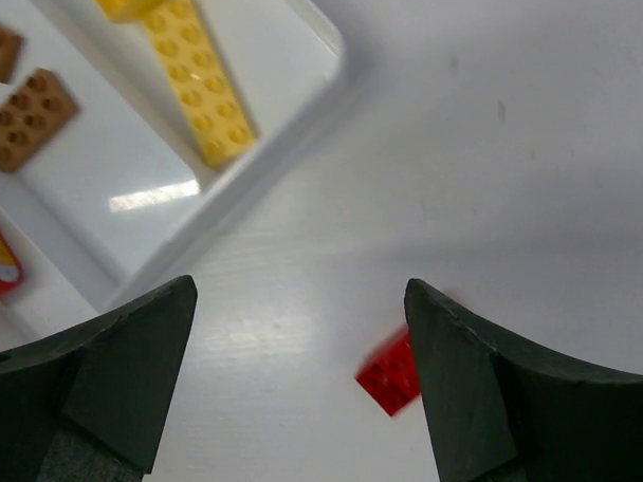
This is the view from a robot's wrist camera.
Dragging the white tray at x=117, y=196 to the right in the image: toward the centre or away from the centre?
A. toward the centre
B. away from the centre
A
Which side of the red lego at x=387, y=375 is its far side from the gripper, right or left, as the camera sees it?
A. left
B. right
B
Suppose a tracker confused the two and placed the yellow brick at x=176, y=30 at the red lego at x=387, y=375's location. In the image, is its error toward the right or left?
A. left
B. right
B
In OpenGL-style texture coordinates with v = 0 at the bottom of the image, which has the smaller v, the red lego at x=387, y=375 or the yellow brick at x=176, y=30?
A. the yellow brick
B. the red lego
B
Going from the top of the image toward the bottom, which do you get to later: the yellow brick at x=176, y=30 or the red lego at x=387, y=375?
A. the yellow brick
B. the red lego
B
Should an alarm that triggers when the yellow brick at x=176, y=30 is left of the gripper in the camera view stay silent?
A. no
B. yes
A
